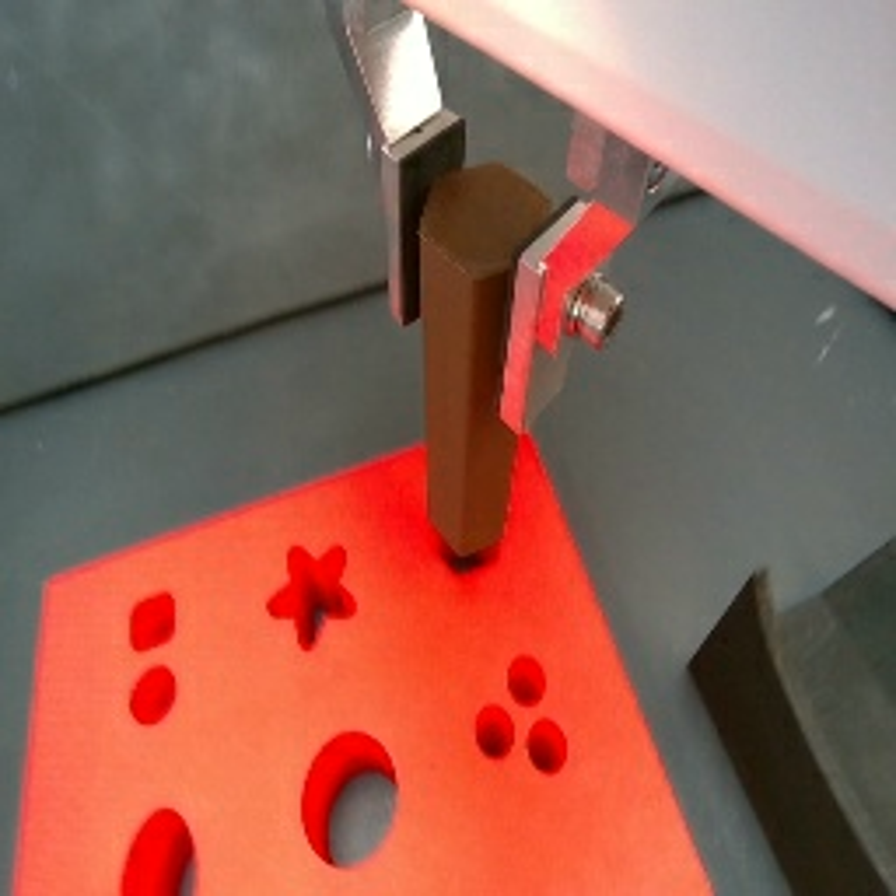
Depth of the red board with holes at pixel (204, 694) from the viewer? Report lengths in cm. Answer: 21.9 cm.
